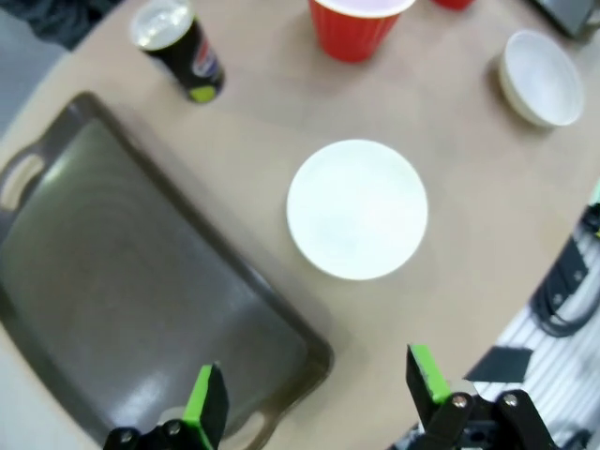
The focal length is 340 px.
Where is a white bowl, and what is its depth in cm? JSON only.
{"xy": [357, 199], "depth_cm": 30.5}
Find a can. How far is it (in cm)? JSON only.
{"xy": [186, 58], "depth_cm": 23.4}
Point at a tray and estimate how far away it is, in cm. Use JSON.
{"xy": [126, 294], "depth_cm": 28.8}
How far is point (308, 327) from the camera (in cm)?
31.1
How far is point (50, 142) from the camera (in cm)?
28.5
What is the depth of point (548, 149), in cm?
34.0
